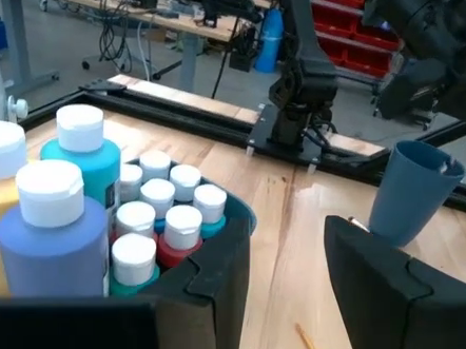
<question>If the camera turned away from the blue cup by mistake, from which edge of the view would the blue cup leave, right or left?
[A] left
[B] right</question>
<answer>B</answer>
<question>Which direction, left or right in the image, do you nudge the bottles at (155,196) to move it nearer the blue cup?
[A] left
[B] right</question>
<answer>B</answer>
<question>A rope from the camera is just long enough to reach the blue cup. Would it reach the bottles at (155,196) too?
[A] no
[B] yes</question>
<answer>B</answer>
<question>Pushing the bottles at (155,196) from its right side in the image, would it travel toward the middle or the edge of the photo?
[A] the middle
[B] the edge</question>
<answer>B</answer>
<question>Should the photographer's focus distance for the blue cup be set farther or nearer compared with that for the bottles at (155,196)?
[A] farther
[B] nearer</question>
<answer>A</answer>
